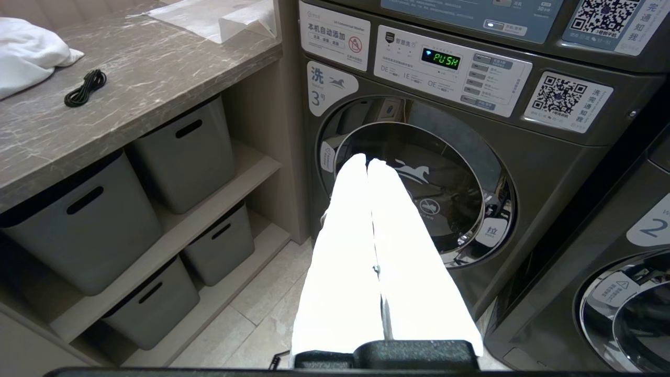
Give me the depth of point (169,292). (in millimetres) Somewhere near 1058 mm.
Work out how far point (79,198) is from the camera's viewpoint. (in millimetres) Around 674 mm.
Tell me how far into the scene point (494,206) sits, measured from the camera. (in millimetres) Roughly 772 mm from the viewpoint.
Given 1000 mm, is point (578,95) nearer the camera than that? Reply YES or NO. YES
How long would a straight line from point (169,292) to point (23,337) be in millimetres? They're about 385 mm apart.
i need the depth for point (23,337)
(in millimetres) I'd estimate 692 mm.
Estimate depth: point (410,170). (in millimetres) It's roughly 855 mm from the lens.
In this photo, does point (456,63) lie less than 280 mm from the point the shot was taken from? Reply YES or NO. NO
